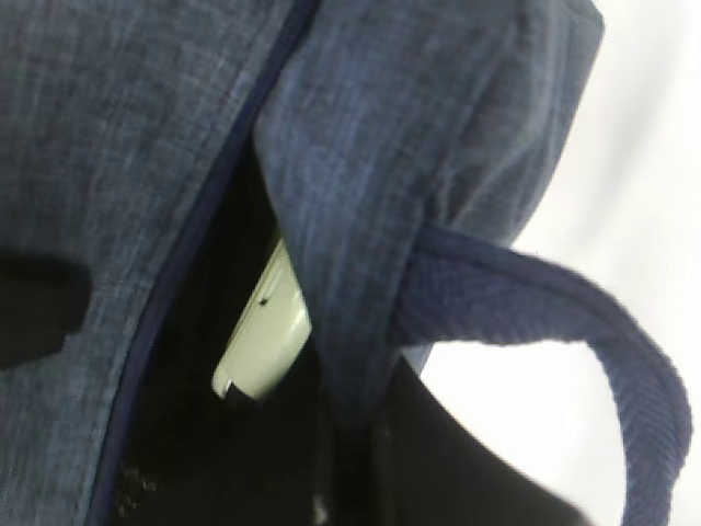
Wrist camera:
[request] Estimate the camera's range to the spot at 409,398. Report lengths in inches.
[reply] From the viewpoint of this photo, the spot at 409,398 is 3.3in away.
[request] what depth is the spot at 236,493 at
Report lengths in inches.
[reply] Along the camera's viewing axis, the spot at 236,493 is 2.4in out.
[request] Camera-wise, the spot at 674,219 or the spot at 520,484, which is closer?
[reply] Looking at the spot at 674,219 and the spot at 520,484, the camera sits closer to the spot at 520,484.
